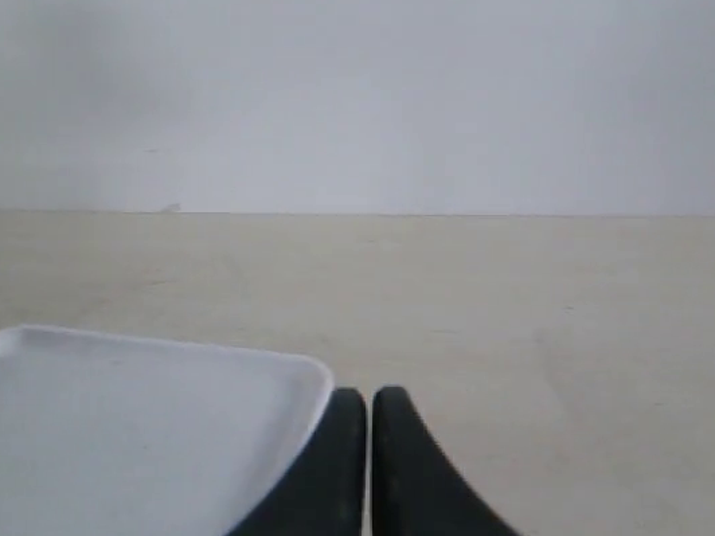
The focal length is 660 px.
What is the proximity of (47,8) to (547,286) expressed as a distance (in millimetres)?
498

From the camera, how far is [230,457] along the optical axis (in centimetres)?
39.0

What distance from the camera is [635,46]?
56.6 centimetres

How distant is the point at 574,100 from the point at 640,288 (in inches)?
7.14

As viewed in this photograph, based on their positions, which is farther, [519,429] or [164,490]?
[519,429]

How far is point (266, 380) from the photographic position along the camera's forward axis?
0.448 meters

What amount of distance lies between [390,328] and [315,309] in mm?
65

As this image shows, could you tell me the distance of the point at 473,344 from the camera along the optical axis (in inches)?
18.85

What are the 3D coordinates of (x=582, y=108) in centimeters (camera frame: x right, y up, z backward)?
(20.5, 14.6, -59.8)

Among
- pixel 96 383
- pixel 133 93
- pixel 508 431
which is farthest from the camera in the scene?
pixel 133 93

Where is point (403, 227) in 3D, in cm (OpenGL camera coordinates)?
(4.6, 4.0, -65.1)

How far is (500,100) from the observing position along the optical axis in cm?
60.1

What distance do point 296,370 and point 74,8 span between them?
1.281ft

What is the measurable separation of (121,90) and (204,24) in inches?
4.18

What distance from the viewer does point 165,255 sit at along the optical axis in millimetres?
612

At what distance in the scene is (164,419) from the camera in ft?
1.375

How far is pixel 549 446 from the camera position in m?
0.390

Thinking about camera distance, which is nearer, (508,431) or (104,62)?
(508,431)

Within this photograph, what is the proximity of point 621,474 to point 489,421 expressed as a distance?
0.079 m

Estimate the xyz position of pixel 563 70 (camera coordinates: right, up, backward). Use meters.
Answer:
(0.183, 0.175, -0.582)

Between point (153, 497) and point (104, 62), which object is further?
point (104, 62)

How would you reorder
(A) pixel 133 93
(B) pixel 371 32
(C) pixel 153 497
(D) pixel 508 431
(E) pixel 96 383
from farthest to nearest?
(A) pixel 133 93, (B) pixel 371 32, (E) pixel 96 383, (D) pixel 508 431, (C) pixel 153 497

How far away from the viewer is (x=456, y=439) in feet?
1.301
